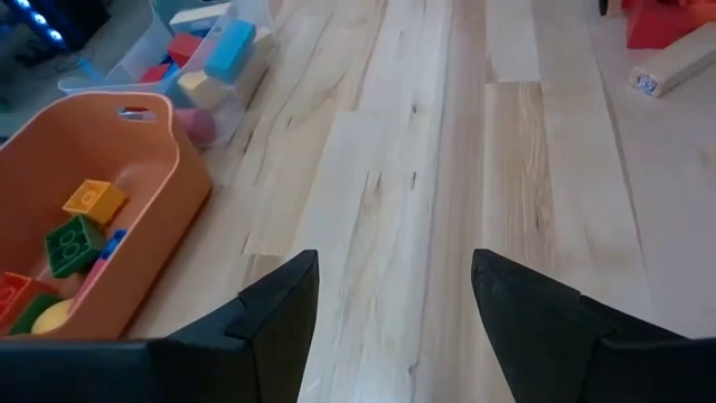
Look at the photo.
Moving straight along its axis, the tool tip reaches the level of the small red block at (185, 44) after 12.0 inches.
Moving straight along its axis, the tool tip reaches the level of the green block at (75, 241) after 6.2 inches.
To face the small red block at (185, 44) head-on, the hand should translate 7.5 inches left and 3.3 inches up.
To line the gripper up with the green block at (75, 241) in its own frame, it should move 9.3 inches left and 2.7 inches down.
